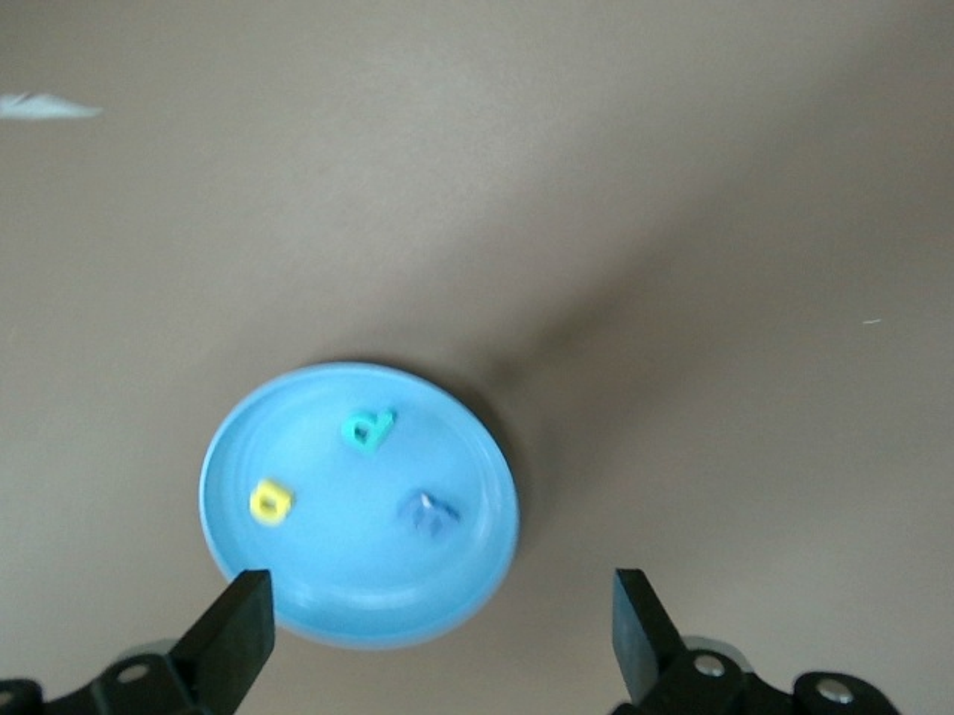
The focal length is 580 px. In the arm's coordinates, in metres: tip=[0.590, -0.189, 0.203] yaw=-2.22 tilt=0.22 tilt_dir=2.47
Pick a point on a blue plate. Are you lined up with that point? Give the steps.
Blue plate: at (352, 483)
Spot straight below the gripper: (466, 362)
Error right in the picture ≈ -0.077 m
Error up in the picture ≈ -0.081 m
Picture right, in the arm's axes = (cos(yaw), sin(yaw)) = (cos(-2.22), sin(-2.22)) = (-0.605, -0.797)
Picture up, in the arm's axes = (-sin(yaw), cos(yaw)) = (0.797, -0.605)
Move = error right · picture right + error up · picture up = -0.077 · (-0.605, -0.797) + (-0.081) · (0.797, -0.605) = (-0.018, 0.110) m
Goal = tip + move = (0.590, -0.189) + (-0.018, 0.110) = (0.572, -0.079) m
Distance to move = √((-0.018)² + 0.110²) = 0.111 m
Lined up (within 0.02 m)? 0.111 ≥ 0.02, so no
